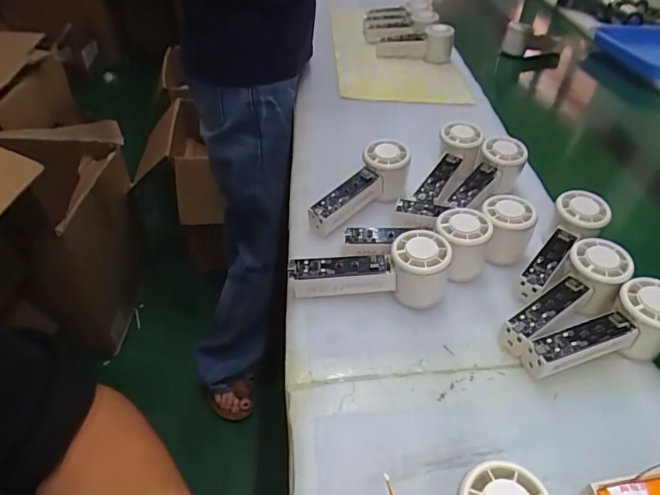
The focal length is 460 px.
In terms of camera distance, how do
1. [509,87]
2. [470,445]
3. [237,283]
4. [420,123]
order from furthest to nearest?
[509,87] > [237,283] > [420,123] > [470,445]

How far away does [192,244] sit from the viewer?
1.56m

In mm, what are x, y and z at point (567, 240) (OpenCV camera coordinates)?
(257, -7, 484)

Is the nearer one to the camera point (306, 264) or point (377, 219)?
point (306, 264)

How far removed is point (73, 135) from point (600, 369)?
4.201ft

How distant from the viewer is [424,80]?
3.047ft

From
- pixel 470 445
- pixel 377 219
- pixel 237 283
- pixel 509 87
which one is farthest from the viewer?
pixel 509 87

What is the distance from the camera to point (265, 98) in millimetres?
741

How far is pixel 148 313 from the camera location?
4.460ft

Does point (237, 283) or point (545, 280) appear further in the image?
point (237, 283)

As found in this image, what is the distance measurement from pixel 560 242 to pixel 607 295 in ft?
0.26

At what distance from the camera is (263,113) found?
29.95 inches

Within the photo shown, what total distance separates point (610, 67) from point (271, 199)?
101.5cm

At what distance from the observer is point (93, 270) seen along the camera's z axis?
1.26 meters

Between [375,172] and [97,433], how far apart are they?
0.37m

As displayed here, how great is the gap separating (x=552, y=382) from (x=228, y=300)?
31.66 inches

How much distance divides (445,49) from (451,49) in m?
0.01

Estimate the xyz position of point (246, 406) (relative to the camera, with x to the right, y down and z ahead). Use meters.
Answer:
(-0.203, 0.389, 1.148)

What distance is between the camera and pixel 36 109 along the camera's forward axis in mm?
1451

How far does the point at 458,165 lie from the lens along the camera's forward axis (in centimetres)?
58.0

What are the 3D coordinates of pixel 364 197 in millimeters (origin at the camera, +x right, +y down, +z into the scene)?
(42, -59, 547)

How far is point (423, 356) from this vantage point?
1.367 ft

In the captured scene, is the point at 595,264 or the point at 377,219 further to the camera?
the point at 377,219
